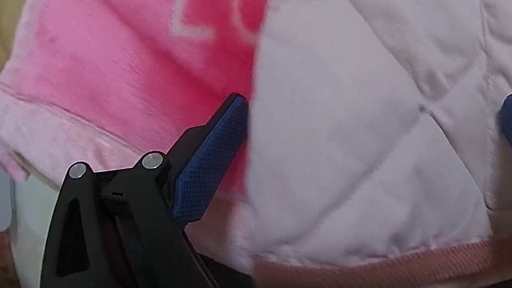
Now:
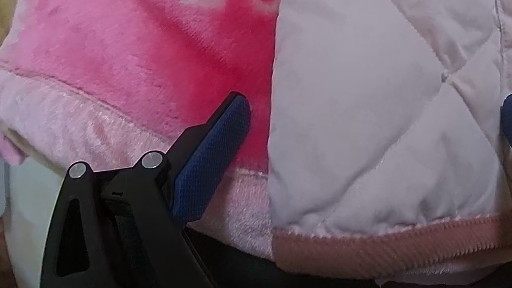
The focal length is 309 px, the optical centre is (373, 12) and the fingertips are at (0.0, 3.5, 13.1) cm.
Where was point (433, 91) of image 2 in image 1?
[410, 122]
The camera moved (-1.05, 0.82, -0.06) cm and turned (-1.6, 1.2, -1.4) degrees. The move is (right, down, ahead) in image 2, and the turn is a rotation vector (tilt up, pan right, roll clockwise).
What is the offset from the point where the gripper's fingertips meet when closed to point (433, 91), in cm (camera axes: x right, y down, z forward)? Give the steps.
In image 1: (410, 122)
Lens distortion: small
Corrected for the turn = (410, 122) rotated by (1.6, -1.2, 1.4) degrees = (401, 113)
Shift in x = 401 - 433 = -32 px
Pixels from centre = 401 - 373 = 28 px
Depth = (focal length * move right - pixels from centre * move ahead) / shift = (309 * (-1.05) - 28 * (-0.06)) / (-32) = (-324.45 - (-1.68)) / (-32) = -322.77 / (-32) = 10.1 cm
Right of the camera = (x - centre x) * depth / focal length = (433 - 373) * 10.1 / 309 = 2.0 cm
Down from the camera = (y - centre y) * depth / focal length = (91 - 12) * 10.1 / 309 = 2.6 cm
From the fingertips = (right, down, depth) - fingertips = (2.0, 2.6, 10.1) - (0.0, 3.5, 13.1) = (2.0, -0.9, -3.0) cm
Between the fingers? maybe
